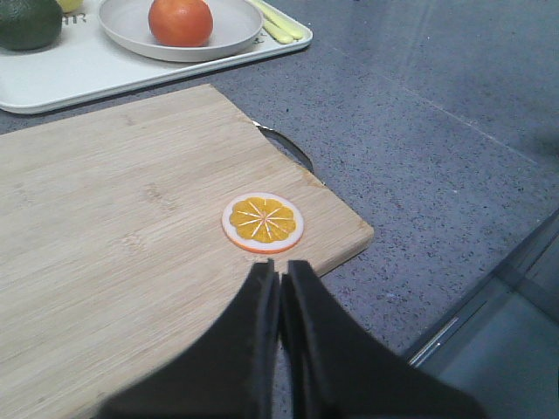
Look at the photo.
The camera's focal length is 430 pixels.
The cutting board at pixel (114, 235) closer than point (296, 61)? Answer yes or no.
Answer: yes
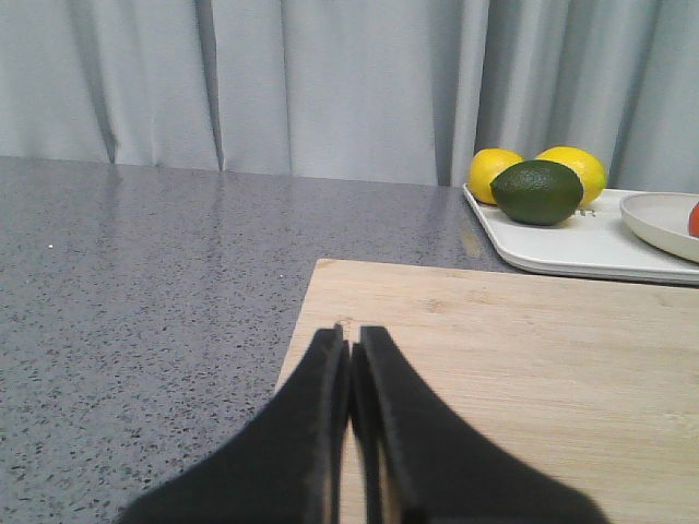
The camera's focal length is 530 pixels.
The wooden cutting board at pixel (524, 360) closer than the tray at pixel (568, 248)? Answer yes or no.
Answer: yes
